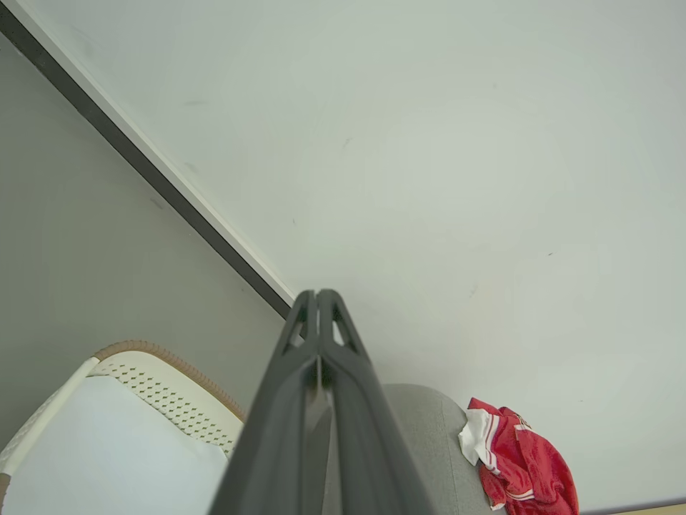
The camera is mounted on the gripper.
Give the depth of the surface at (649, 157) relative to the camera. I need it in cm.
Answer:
62.4 centimeters
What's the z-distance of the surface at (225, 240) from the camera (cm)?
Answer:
75.8 centimeters
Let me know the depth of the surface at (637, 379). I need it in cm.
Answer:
95.9 centimeters
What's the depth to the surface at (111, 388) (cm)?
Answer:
40.1 centimeters
